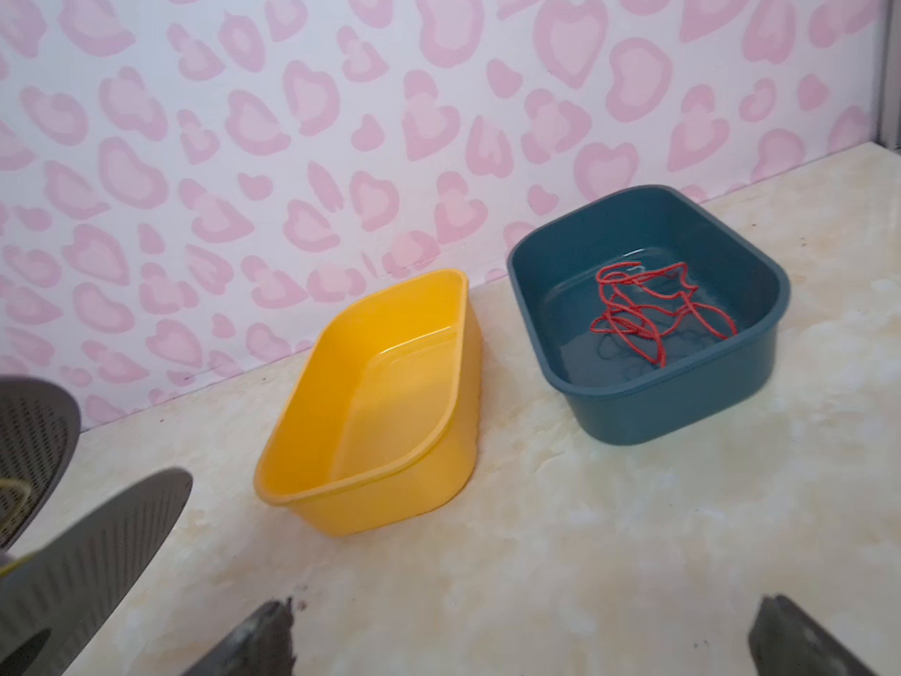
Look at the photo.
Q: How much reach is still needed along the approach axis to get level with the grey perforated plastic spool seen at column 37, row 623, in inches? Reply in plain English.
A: I'd say 1.3 inches.
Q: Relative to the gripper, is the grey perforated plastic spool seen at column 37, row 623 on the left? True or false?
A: true
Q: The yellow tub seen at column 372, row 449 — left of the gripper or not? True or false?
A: true
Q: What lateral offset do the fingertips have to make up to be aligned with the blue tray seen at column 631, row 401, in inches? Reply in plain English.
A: Something like 2.7 inches to the right.
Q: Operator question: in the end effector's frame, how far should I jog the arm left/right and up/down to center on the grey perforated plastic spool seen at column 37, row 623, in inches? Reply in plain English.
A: It's 5.6 inches to the left and 1.7 inches down.
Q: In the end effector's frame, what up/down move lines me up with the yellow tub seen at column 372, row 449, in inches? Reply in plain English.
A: The gripper's vertical error to the yellow tub seen at column 372, row 449, expressed in its own frame, is 6.7 inches down.
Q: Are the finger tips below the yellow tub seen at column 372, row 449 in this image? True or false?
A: True.
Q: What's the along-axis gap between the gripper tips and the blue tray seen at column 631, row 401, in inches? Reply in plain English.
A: Approx. 7.1 inches.
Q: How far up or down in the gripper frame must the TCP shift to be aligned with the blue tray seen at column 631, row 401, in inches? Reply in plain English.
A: The TCP, moving up or down in the gripper's frame to center on the blue tray seen at column 631, row 401, needs to go 2.5 inches down.
